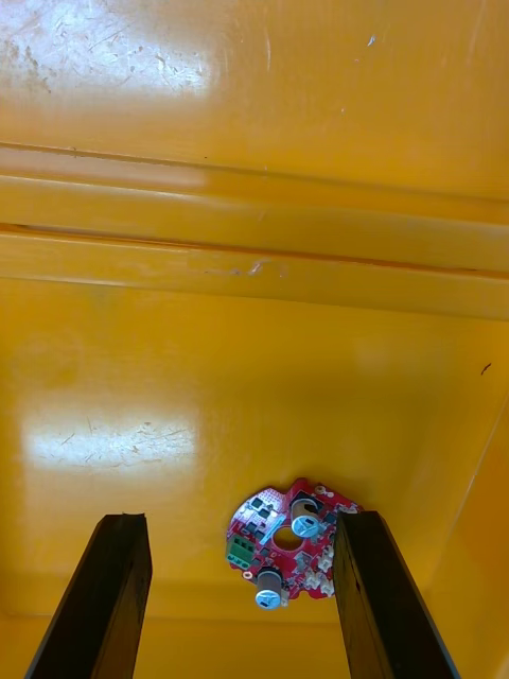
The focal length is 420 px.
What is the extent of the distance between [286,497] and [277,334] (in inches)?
4.13

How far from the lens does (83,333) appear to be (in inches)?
8.20

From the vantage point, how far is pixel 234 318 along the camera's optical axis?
0.21 m

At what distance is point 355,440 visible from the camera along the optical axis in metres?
0.24

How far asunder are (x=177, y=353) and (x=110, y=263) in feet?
0.29

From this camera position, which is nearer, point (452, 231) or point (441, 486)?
point (452, 231)

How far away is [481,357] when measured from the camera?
0.22 meters

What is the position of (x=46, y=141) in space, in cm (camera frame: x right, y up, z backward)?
(-8.3, 7.9, -17.4)

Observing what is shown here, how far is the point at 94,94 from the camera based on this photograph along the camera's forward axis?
0.17 meters

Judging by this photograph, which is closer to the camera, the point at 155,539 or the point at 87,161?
the point at 87,161

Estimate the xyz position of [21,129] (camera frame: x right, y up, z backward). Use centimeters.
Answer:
(-9.3, 8.3, -17.2)

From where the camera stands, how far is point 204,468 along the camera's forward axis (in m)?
0.24

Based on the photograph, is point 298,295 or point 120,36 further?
point 120,36

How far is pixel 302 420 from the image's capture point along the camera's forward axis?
0.765 feet

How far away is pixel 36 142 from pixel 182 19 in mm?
77

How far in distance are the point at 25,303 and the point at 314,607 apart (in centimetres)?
27.9

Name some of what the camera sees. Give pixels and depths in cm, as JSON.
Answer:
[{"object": "board", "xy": [284, 541], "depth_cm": 26.2}]

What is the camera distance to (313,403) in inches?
9.01
